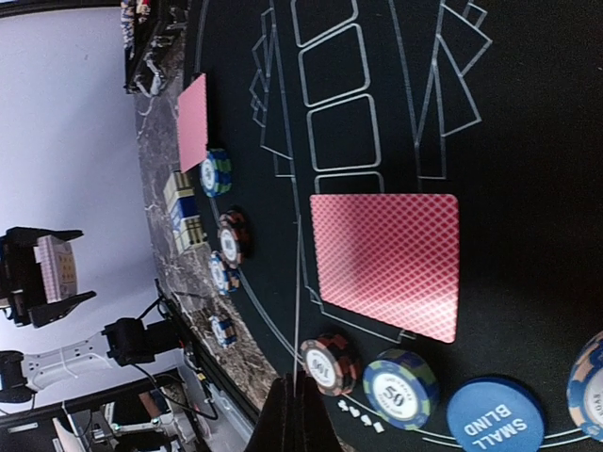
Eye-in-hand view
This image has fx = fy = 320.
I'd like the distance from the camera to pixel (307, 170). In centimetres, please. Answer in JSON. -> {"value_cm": 17.9}
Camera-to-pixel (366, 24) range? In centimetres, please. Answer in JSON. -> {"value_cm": 12.3}
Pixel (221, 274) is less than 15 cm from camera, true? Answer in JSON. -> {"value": false}
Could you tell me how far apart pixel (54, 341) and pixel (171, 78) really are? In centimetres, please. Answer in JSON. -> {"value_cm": 69.5}
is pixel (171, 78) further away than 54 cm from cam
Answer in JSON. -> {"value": false}
